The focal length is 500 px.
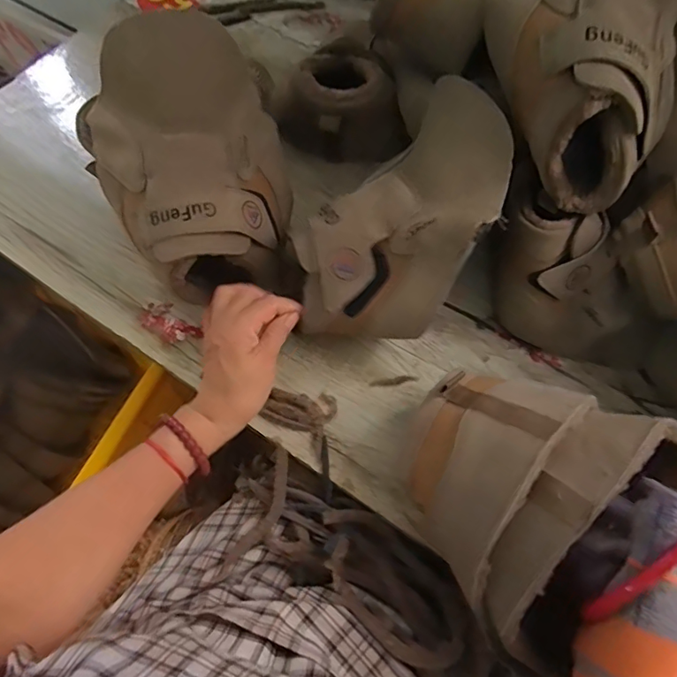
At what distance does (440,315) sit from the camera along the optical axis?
524mm

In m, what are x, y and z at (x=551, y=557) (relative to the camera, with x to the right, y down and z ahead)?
(0.132, 0.136, 0.313)

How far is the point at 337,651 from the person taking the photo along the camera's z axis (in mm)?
371

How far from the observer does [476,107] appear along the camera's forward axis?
0.41m

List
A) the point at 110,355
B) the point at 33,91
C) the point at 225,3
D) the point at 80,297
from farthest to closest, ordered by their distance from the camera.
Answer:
the point at 110,355 → the point at 225,3 → the point at 33,91 → the point at 80,297

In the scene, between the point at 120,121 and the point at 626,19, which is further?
the point at 120,121

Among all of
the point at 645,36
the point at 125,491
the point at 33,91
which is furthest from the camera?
the point at 33,91

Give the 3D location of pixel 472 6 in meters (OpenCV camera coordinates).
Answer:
(0.114, -0.282, 0.429)

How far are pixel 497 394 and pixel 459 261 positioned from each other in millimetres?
109

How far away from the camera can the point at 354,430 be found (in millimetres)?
468

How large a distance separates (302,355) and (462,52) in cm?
31.7

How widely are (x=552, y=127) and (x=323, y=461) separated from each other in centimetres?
33.0

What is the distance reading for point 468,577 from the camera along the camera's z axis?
1.102ft

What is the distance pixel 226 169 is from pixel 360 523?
0.34 m

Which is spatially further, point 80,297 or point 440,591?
point 80,297

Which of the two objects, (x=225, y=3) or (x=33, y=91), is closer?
(x=33, y=91)

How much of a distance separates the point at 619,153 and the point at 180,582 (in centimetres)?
49.5

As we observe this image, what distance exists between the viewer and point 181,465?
382mm

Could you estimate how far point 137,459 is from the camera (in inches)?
14.85

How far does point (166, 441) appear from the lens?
0.38 m

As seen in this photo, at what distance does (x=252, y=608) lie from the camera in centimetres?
37.2

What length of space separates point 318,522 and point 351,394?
4.68 inches

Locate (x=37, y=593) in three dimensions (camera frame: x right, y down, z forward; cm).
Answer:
(-19.0, 16.1, 31.8)
